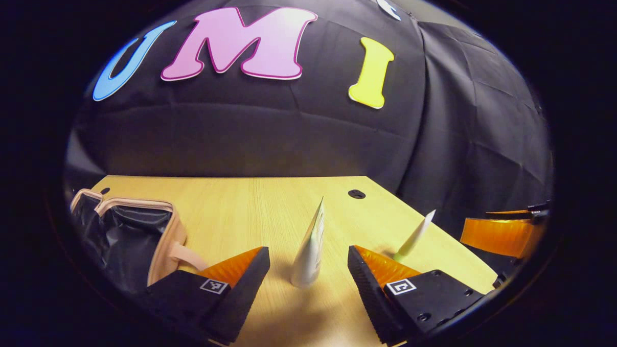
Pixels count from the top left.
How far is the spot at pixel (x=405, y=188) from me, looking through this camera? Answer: approx. 66.9 centimeters
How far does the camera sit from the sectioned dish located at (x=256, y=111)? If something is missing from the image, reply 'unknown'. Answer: unknown
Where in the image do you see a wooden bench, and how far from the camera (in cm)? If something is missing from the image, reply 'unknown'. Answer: (x=238, y=207), 34.8 centimeters
